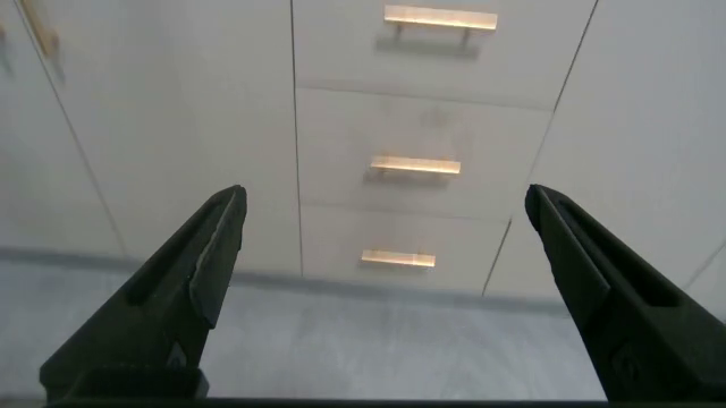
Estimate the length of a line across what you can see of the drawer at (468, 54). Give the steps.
Real span ≈ 41.2 cm
Edge pixels: (295, 54), (573, 54)
Span in the image = 573 - 295 = 278 px
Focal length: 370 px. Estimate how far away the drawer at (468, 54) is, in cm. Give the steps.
Distance = focal length * real span / span in the image = 370 * 41.2 / 278 = 54.8 cm
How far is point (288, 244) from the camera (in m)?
0.815
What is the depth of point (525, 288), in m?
0.870
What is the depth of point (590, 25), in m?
0.515
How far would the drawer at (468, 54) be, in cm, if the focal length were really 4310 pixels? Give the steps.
Distance = focal length * real span / span in the image = 4310 * 41.2 / 278 = 638.7 cm
